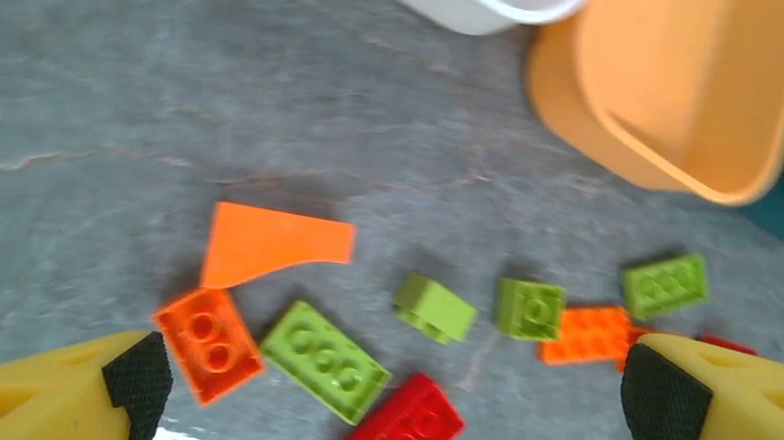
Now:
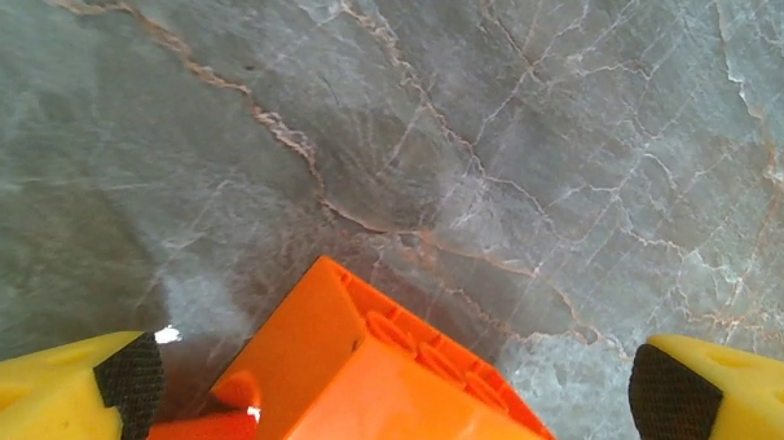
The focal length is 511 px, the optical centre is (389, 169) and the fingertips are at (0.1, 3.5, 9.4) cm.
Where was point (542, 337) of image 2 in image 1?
[353, 198]
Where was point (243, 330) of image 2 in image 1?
[201, 246]
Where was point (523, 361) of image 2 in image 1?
[351, 214]
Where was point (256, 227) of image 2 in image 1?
[185, 200]
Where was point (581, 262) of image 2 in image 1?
[350, 155]
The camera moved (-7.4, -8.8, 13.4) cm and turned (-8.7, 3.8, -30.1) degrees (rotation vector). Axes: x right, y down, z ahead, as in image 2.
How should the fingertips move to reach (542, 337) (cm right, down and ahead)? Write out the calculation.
Match in image 1: (353, 198)
Lens distortion: small
Corrected for the turn = (353, 198) rotated by (8.7, -3.8, 30.1) degrees = (330, 93)
Parallax in y = 93 − 337 = -244 px
Pixels from centre = 93 − 169 = -76 px
Depth = (focal length × move down − pixels from centre × move ahead) ÷ parallax = (511 × (-8.8) − (-76) × 13.4) ÷ (-244) = (-4496.8 − (-1018.4)) ÷ (-244) = -3478.4 ÷ (-244) = 14.3 cm
Right of the camera = (x − centre x) × depth ÷ focal length = (542 − 389) × 14.3 ÷ 511 = 4.3 cm
Down from the camera = (y − centre y) × depth ÷ focal length = (337 − 169) × 14.3 ÷ 511 = 4.7 cm
Offset = (right, down, depth) − fingertips = (4.3, 4.7, 14.3) − (0.1, 3.5, 9.4) = (4.2, 1.2, 4.9) cm
Between the fingers? no
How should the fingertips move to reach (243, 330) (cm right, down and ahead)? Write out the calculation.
Match in image 1: (201, 246)
Lens distortion: small
Corrected for the turn = (201, 246) rotated by (8.7, -3.8, 30.1) degrees = (169, 56)
Parallax in y = 56 − 330 = -274 px
Pixels from centre = 56 − 169 = -113 px
Depth = (focal length × move down − pixels from centre × move ahead) ÷ parallax = (511 × (-8.8) − (-113) × 13.4) ÷ (-274) = (-4496.8 − (-1514.2)) ÷ (-274) = -2982.6 ÷ (-274) = 10.9 cm
Right of the camera = (x − centre x) × depth ÷ focal length = (243 − 389) × 10.9 ÷ 511 = -3.1 cm
Down from the camera = (y − centre y) × depth ÷ focal length = (330 − 169) × 10.9 ÷ 511 = 3.4 cm
Offset = (right, down, depth) − fingertips = (-3.1, 3.4, 10.9) − (0.1, 3.5, 9.4) = (-3.2, -0.1, 1.5) cm
Between the fingers? maybe
